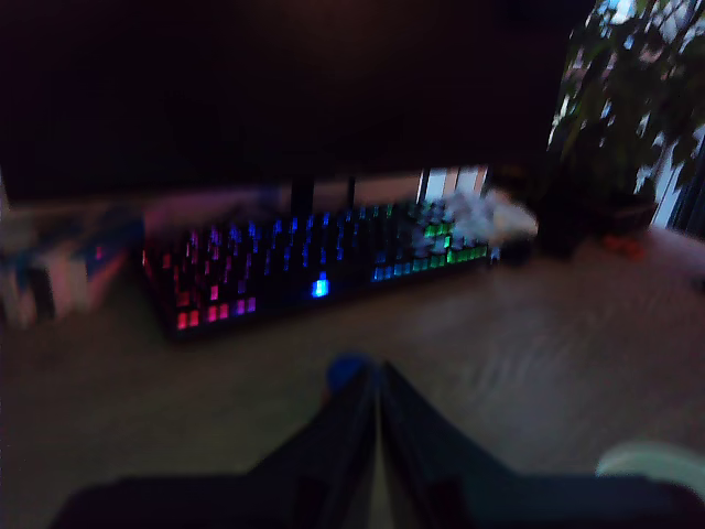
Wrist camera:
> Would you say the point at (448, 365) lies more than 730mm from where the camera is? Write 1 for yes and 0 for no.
0
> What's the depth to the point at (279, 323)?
About 439mm
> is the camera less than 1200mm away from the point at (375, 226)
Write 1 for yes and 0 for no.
1
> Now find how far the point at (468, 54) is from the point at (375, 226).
About 192mm
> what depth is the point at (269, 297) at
About 422mm
